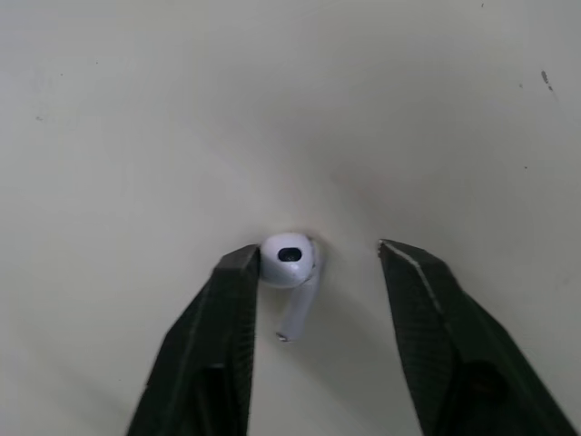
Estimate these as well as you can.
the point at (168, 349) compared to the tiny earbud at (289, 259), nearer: point at (168, 349)
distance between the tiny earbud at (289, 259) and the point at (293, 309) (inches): 0.7
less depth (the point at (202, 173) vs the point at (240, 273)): point at (240, 273)
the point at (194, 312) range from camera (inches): 2.7
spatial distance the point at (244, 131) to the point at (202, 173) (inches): 0.7
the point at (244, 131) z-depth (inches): 4.1
